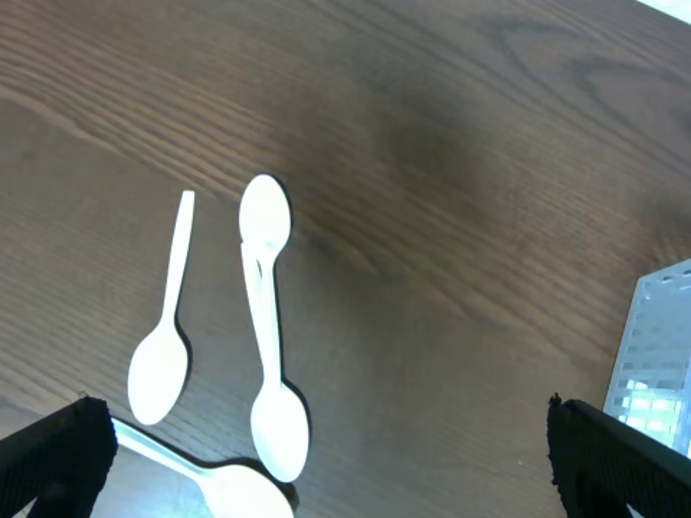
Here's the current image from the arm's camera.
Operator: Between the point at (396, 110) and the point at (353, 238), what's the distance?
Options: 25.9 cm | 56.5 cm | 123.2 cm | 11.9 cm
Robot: 11.9 cm
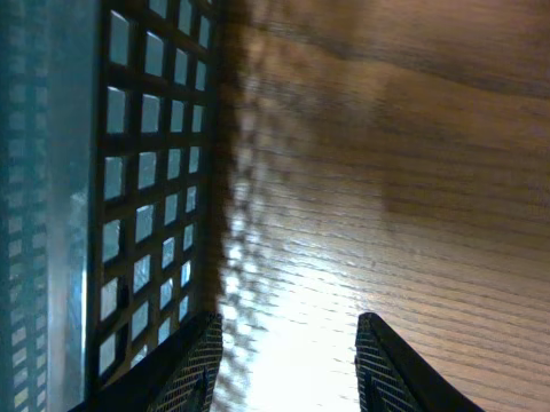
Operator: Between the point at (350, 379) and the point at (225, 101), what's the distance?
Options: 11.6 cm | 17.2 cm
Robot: 11.6 cm
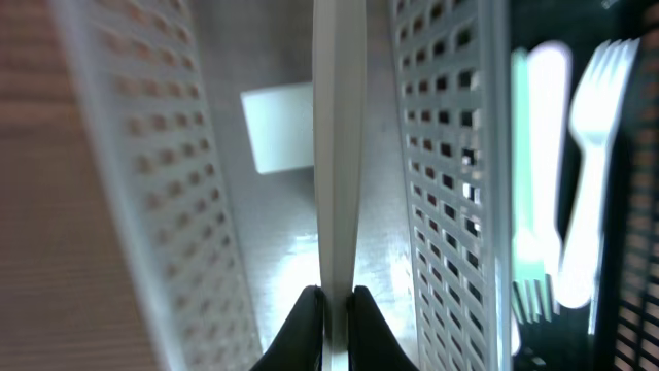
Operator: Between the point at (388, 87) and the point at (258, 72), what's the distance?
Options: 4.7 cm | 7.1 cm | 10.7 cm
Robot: 7.1 cm
